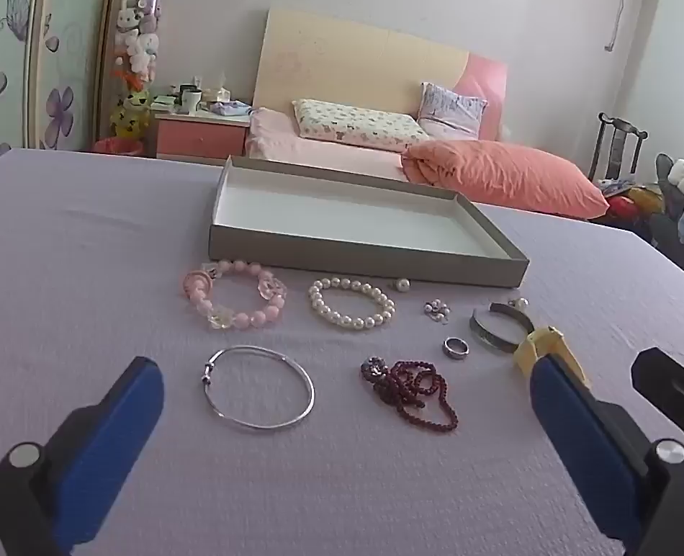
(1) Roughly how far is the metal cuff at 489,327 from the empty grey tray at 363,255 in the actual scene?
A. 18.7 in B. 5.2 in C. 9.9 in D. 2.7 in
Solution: B
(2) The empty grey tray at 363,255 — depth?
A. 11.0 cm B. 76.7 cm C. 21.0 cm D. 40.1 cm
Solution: D
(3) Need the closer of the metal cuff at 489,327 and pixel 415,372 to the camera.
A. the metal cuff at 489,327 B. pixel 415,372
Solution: B
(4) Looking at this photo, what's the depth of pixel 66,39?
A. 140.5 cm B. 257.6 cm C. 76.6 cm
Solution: A
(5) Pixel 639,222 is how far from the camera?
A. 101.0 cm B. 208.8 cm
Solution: B
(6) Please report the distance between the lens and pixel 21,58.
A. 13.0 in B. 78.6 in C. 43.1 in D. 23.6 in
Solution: C
